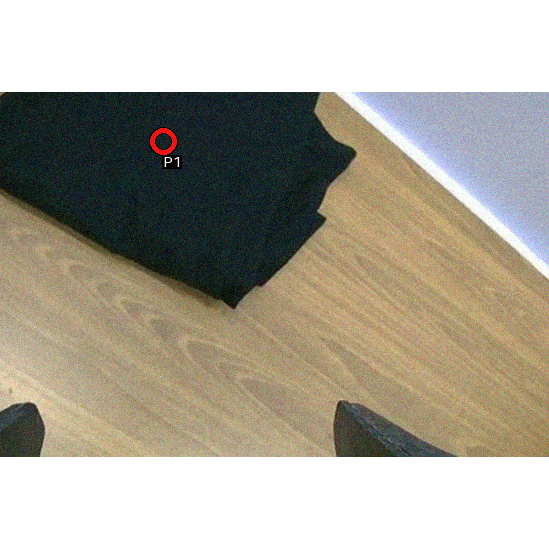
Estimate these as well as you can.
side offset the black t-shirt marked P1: left by 29 millimetres
